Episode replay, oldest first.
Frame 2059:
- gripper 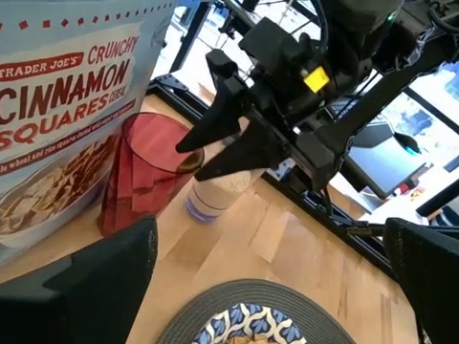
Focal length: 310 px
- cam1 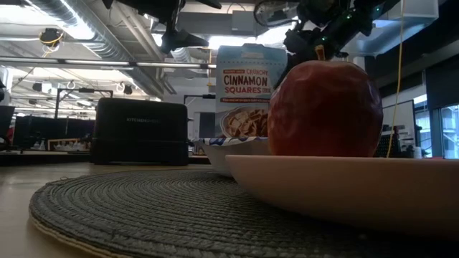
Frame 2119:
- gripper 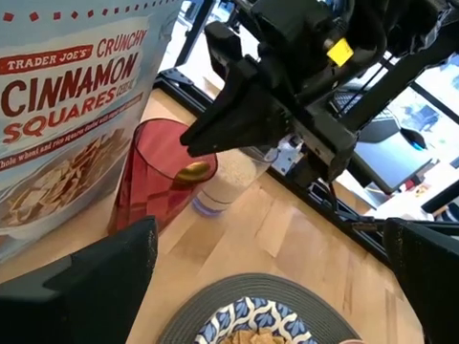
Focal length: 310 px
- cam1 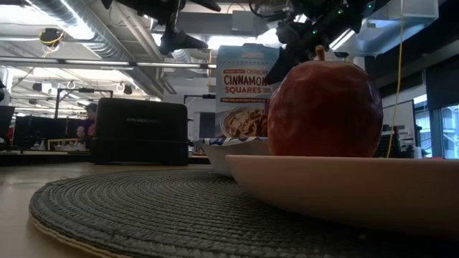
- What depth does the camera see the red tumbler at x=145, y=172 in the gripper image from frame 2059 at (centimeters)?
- roughly 29.9 cm
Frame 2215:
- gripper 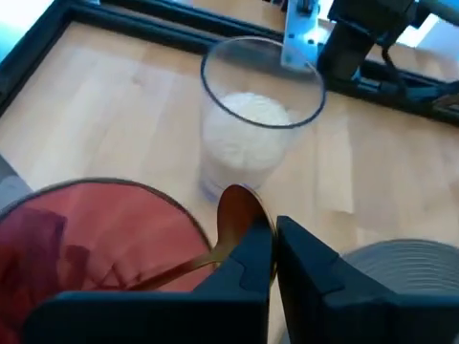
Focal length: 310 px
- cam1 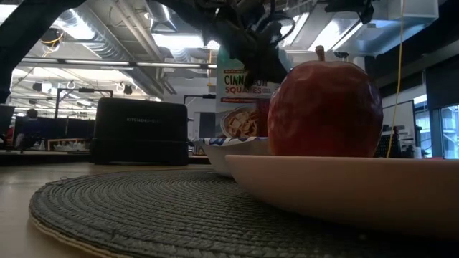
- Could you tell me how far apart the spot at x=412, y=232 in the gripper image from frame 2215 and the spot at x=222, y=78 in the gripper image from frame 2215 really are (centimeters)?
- roughly 27.5 cm
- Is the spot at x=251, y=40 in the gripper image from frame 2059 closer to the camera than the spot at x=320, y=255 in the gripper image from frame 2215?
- no
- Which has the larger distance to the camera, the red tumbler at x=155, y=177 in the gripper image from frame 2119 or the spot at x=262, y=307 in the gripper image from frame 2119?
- the spot at x=262, y=307 in the gripper image from frame 2119
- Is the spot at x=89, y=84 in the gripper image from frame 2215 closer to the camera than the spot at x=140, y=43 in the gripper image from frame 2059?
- no
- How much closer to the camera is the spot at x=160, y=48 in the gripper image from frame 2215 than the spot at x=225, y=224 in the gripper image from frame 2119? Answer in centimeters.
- 8.1 cm
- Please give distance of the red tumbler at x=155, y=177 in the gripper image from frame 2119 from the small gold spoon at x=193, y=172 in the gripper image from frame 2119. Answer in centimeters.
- roughly 4.1 cm
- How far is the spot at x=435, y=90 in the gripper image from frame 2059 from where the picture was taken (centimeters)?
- roughly 299.5 cm
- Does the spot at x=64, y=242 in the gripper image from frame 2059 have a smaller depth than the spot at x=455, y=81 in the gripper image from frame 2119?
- yes
